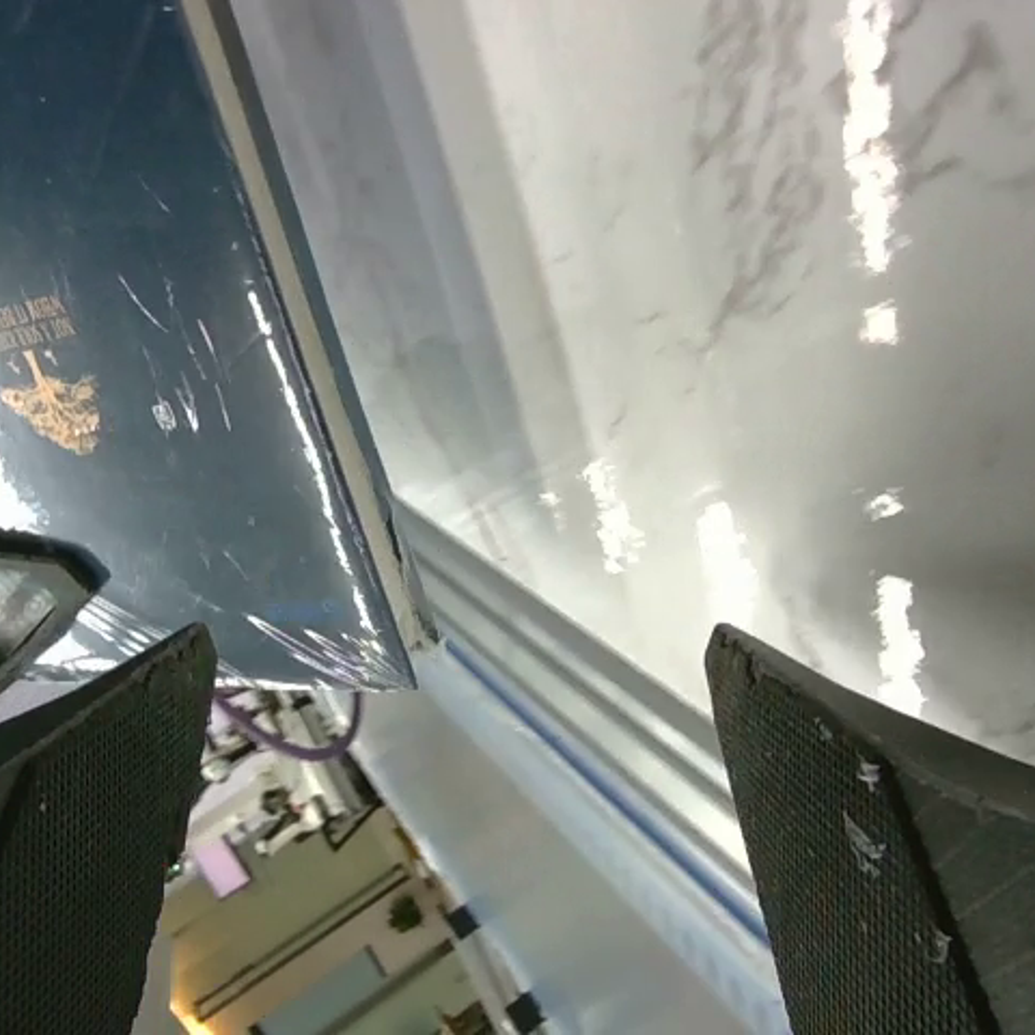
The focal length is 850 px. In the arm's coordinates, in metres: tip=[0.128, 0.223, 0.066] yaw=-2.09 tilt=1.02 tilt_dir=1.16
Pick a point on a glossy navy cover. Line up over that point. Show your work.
Glossy navy cover: pixel (29, 268)
Spot straight below the gripper: (700, 500)
Offset right in the picture ≈ -0.126 m
Offset up in the picture ≈ 0.011 m
Picture right, in the arm's axes = (cos(yaw), sin(yaw)) = (cos(-2.09), sin(-2.09)) = (-0.496, -0.868)
Picture up, in the arm's axes = (-sin(yaw), cos(yaw)) = (0.868, -0.496)
Move = offset right * picture right + offset up * picture up = -0.126 * (-0.496, -0.868) + 0.011 * (0.868, -0.496) = (0.072, 0.104) m
Goal = tip + move = (0.128, 0.223) + (0.072, 0.104) = (0.200, 0.327) m
Distance to move = sqrt(0.072^2 + 0.104^2) = 0.126 m
Lined up to begin with (within 0.02 m)? 0.126 >= 0.02, so no
